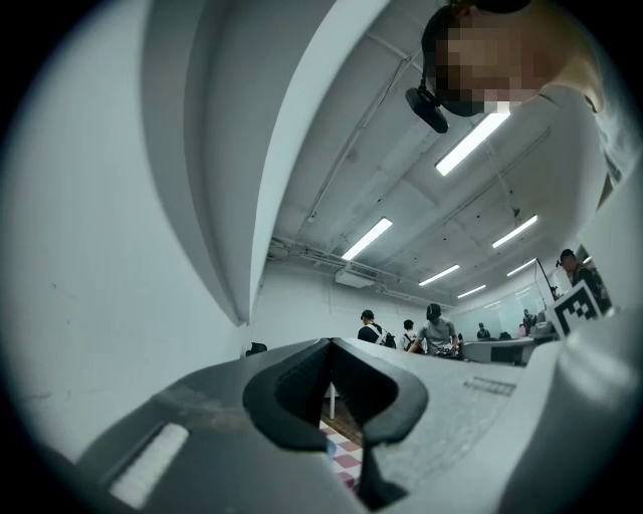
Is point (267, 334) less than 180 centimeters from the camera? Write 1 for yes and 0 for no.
0

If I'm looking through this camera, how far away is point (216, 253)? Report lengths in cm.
59 centimeters

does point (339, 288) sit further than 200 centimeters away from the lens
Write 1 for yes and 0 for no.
1

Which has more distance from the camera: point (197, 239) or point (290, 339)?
point (290, 339)

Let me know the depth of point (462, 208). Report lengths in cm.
219 centimeters

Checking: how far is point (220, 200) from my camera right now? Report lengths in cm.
37 centimeters

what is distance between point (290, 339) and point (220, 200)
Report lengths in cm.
307 centimeters

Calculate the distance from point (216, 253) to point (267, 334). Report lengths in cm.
265 centimeters

